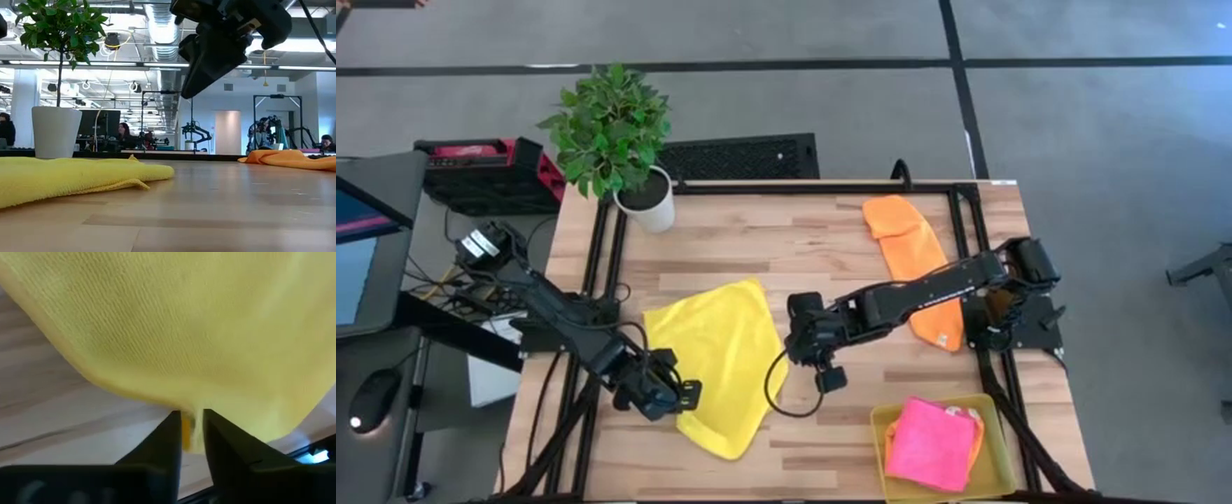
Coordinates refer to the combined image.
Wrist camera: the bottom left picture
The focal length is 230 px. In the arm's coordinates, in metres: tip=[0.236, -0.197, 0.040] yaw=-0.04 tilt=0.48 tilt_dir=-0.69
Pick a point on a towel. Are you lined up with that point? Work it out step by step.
Towel: at (210, 329)
Where the gripper would land: (167, 385)
Gap right in the image ≈ 0.029 m
Gap up in the image ≈ 0.028 m
Image right, in the arm's axes = (cos(yaw), sin(yaw)) = (cos(-0.04), sin(-0.04)) = (0.999, -0.040)
Image up, in the arm's axes = (-sin(yaw), cos(yaw)) = (0.040, 0.999)
Move = gap right × image right + gap up × image up = 0.029 × (0.999, -0.040) + 0.028 × (0.040, 0.999) = (0.030, 0.027) m
Target = tip + move = (0.236, -0.197) + (0.030, 0.027) = (0.266, -0.170) m
Length of the move = √(0.030² + 0.027²) = 0.040 m
Lined up (within 0.02 m)? 0.040 ≥ 0.02, so no
